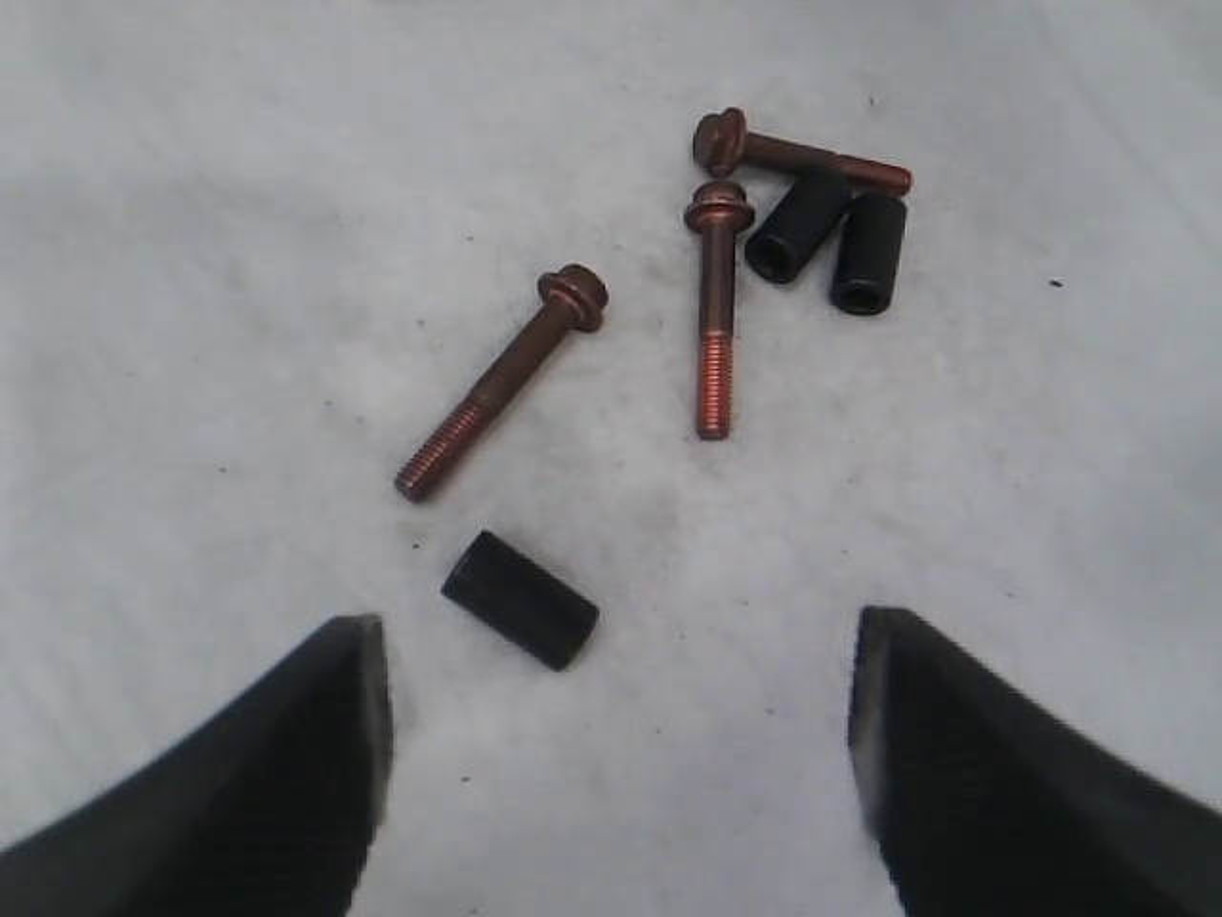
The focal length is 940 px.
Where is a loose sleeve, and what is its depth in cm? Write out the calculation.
Location: (522, 598)
Edge pixels: (461, 559), (583, 644)
Size in the image = √((583 − 461)² + (644 − 559)²) = 149 px
Real size ≈ 3.3 cm
Depth = focal length × real size ÷ size in the image = 940 × 3.3 ÷ 149 = 20.8 cm
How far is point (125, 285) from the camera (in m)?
0.218
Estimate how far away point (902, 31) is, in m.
0.329
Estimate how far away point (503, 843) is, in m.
0.206
